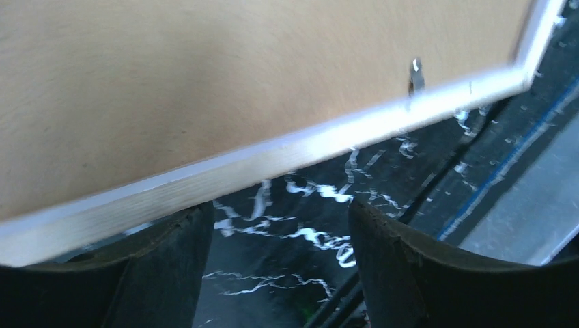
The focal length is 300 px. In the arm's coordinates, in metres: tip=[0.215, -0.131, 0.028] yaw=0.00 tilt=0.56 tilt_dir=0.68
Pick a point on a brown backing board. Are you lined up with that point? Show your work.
Brown backing board: at (149, 85)
Spot straight below the gripper: (267, 186)
Offset right in the image: about -0.047 m
Offset up in the image: about 0.063 m
Image right, in the arm's axes = (cos(yaw), sin(yaw)) = (cos(0.00), sin(0.00)) = (1.000, 0.000)
Image up, in the arm's axes = (-sin(yaw), cos(yaw)) = (0.000, 1.000)
Move = offset right * image right + offset up * image up = -0.047 * (1.000, 0.000) + 0.063 * (0.000, 1.000) = (-0.047, 0.063) m
Goal = tip + move = (0.215, -0.131) + (-0.047, 0.063) = (0.168, -0.068) m
Length of the move = sqrt((-0.047)^2 + 0.063^2) = 0.079 m
Lined up (within 0.02 m)? 0.079 >= 0.02, so no
